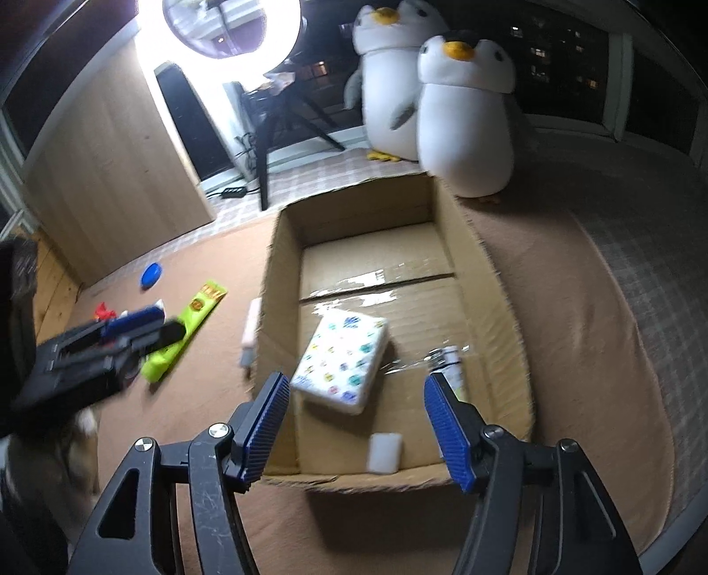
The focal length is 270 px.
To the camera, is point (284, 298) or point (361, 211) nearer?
point (284, 298)

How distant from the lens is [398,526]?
153mm

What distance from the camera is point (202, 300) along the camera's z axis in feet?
1.017

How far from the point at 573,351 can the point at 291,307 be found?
266mm

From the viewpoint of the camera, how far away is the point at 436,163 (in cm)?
26.9

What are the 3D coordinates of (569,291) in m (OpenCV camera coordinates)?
(0.213, -0.016, 0.212)

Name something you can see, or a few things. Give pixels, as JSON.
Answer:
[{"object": "cardboard box", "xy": [500, 282]}]

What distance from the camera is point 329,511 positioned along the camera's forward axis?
0.556ft

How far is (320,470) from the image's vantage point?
0.185 meters

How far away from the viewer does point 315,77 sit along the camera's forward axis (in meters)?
0.351

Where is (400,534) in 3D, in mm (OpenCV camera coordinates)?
(33, 168, 149)

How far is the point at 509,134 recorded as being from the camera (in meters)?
0.216

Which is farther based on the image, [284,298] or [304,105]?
[304,105]

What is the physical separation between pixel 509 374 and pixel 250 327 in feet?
0.756

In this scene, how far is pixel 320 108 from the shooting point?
40.8 centimetres

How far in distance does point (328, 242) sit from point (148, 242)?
43.3cm

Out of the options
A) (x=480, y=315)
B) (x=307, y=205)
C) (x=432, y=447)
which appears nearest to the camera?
(x=432, y=447)

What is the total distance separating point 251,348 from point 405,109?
1.054 ft
